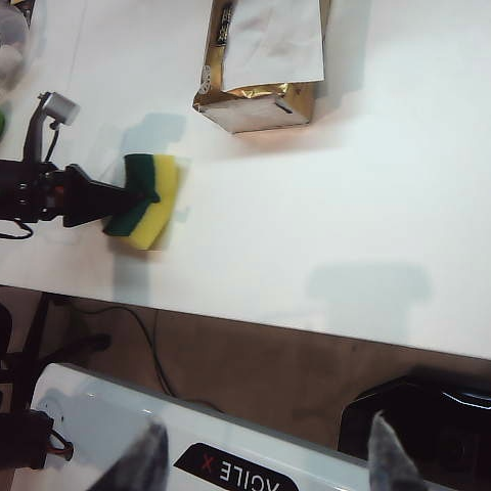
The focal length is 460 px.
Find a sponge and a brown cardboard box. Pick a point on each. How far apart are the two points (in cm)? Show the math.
Sponge: at (150, 174), depth ≈ 50.3 cm
Brown cardboard box: at (253, 107), depth ≈ 39.2 cm
Offset across the image ≈ 13.1 cm
Depth offset = 50.3 − 39.2 = 11.1 cm
Total distance = √(offset across the image² + depth offset²) = √(13.1² + 11.1²) = 17.2 cm
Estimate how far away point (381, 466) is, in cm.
8.9
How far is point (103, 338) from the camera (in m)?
1.789
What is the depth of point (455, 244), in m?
0.315
